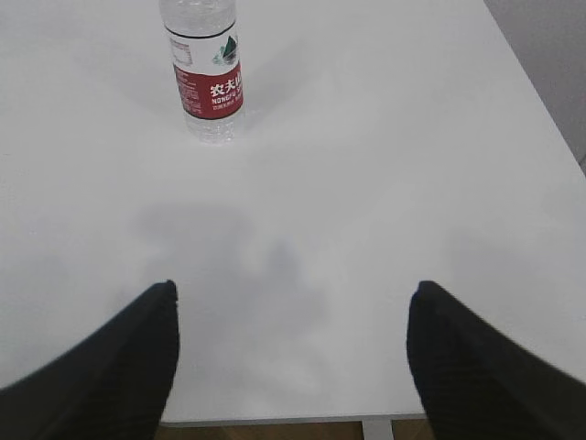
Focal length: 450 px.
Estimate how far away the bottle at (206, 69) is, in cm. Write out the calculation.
Actual size ≈ 5.7 cm
Edge pixels: (176, 72), (239, 67)
Size in the image = √((239 - 176)² + (72 - 67)²) = 63 px
Distance from the camera = focal length × actual size / size in the image = 450 × 5.7 / 63 = 40.7 cm
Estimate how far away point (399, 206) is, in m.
0.424
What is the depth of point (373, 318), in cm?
35.2
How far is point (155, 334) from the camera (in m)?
0.098
